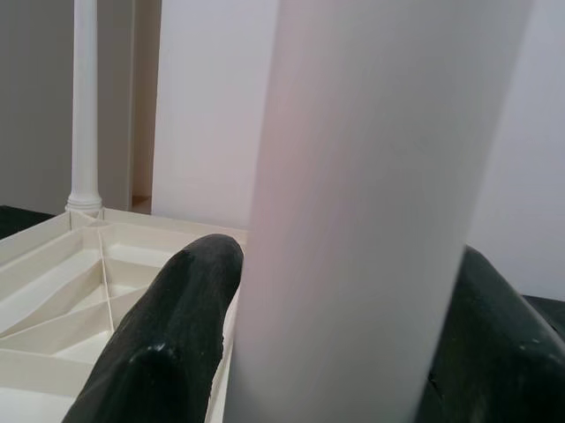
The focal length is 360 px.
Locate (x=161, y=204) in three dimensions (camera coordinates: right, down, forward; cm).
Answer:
(-18.4, -0.4, 54.9)

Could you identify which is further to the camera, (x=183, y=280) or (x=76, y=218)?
(x=76, y=218)

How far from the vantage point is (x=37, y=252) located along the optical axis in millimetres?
414

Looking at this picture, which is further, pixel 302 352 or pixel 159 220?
pixel 159 220

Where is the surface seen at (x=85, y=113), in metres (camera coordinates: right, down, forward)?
(-0.262, -0.124, 0.475)

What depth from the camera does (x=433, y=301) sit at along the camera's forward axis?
62 mm

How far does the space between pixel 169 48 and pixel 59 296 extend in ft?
1.18

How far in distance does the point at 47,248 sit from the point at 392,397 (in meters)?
0.47

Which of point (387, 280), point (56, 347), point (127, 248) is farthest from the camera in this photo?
point (127, 248)

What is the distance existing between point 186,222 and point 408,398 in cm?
49.8

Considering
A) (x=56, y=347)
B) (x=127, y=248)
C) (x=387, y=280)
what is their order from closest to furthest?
1. (x=387, y=280)
2. (x=56, y=347)
3. (x=127, y=248)

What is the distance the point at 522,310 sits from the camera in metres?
0.06

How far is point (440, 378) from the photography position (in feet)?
0.21

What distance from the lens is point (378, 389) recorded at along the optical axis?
62 millimetres

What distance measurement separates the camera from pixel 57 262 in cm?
42.0

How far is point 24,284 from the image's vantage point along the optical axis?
36.7cm

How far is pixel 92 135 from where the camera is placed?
1.588 ft

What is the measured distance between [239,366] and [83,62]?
51.7 cm

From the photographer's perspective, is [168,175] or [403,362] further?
[168,175]

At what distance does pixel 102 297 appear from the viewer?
37.5 centimetres

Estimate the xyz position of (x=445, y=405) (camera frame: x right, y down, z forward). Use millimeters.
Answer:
(28, 35, 63)
